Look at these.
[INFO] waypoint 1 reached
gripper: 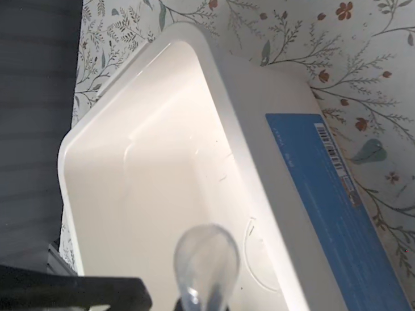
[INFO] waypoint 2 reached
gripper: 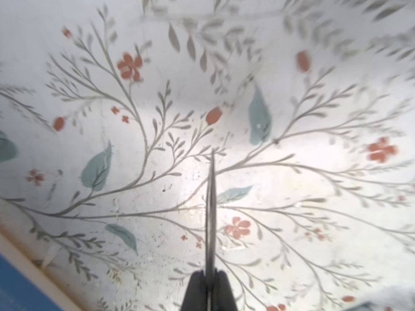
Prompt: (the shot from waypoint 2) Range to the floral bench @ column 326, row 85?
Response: 4.7 in

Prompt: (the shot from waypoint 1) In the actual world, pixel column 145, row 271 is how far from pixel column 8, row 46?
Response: 18.3 in

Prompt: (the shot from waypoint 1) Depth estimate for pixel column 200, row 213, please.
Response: 19.2 in

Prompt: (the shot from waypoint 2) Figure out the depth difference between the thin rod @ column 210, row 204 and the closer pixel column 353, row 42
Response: 1.3 in

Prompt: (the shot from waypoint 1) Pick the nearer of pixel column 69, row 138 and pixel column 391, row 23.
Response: Pixel column 391, row 23

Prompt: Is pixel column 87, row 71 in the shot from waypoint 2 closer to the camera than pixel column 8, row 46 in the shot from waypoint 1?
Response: Yes

